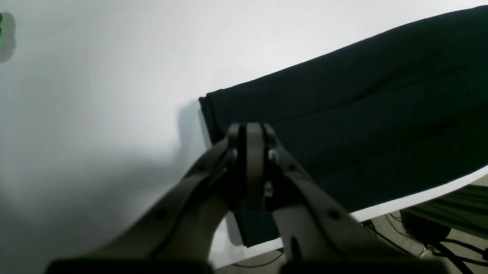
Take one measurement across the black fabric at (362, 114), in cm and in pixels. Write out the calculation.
Physical size ~ 16.7 cm
Edges: (341, 48), (390, 199)
Apparent size = sqrt((390 - 341)**2 + (199 - 48)**2) = 159 px
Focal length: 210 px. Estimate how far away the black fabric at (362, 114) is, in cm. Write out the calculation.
Depth = focal length * physical size / apparent size = 210 * 16.7 / 159 = 22.1 cm
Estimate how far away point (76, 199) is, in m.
0.238
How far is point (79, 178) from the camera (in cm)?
23.8
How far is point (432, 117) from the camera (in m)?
0.213
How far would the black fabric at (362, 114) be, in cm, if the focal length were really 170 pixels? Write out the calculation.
Depth = focal length * physical size / apparent size = 170 * 16.7 / 159 = 17.9 cm
